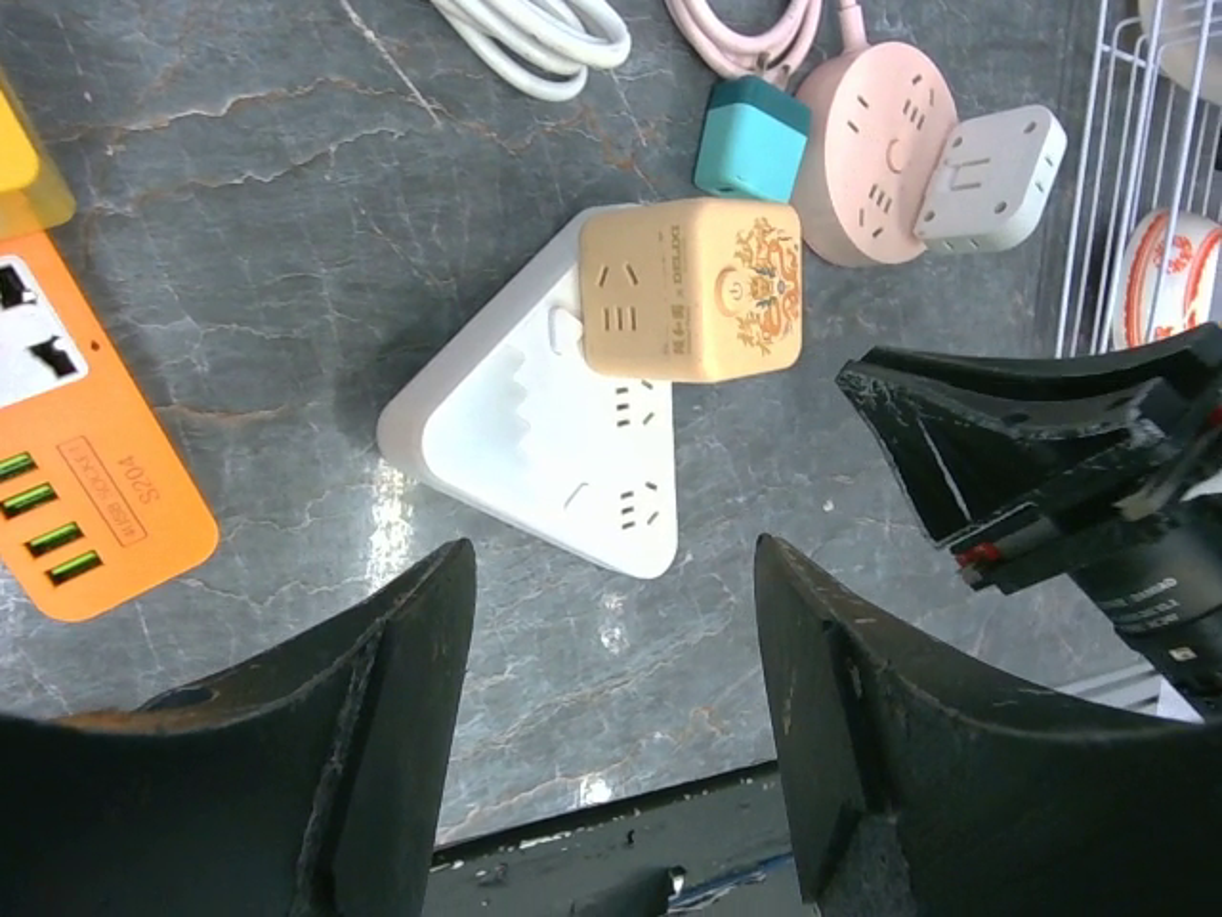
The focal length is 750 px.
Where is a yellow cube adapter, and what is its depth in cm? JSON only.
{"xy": [692, 291], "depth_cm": 22.6}
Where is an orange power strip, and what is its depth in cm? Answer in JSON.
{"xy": [77, 461], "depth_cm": 20.1}
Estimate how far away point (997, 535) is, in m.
0.262
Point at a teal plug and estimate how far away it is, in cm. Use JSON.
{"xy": [755, 151], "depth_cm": 31.2}
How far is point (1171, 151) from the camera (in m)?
0.543
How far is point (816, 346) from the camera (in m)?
0.389
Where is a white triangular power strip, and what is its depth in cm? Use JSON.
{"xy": [556, 449], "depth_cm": 26.9}
